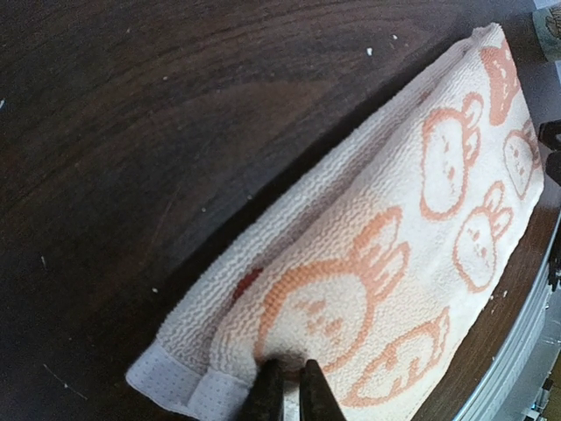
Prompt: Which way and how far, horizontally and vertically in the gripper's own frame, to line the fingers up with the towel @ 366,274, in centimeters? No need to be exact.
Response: right 2 centimeters and up 3 centimeters

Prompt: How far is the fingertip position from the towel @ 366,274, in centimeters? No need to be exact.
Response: 4 centimeters

